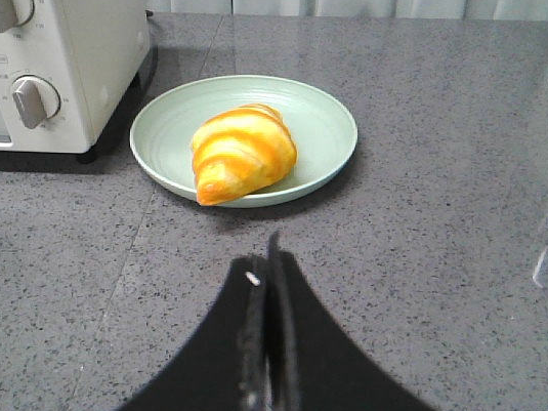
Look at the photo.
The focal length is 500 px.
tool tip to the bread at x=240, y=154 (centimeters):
24.3
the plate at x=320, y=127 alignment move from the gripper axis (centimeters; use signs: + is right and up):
+5.5, -6.9
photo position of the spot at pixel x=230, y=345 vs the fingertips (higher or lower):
lower
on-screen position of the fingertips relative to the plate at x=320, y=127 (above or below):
below
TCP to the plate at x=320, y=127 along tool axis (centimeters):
35.2
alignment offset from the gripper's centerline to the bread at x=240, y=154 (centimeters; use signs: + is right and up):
-1.5, -5.3
